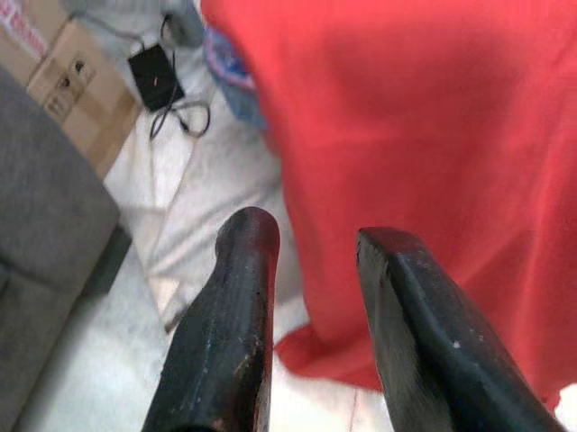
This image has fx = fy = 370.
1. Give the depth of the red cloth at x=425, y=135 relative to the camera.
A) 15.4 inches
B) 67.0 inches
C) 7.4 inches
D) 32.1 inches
C
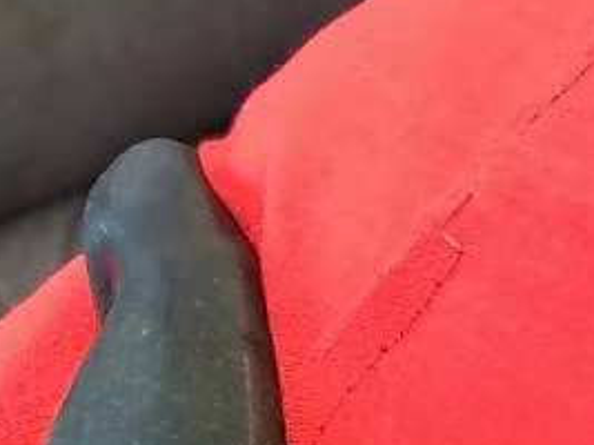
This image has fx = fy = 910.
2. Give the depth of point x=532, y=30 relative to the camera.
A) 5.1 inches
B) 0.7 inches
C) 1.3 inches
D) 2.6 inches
D
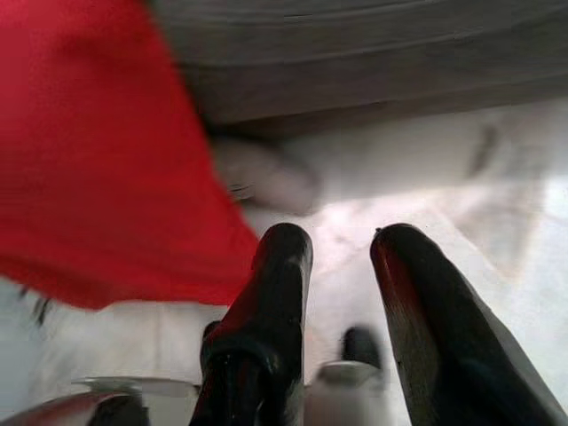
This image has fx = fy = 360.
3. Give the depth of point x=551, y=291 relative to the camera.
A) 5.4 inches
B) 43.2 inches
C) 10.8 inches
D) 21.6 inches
D
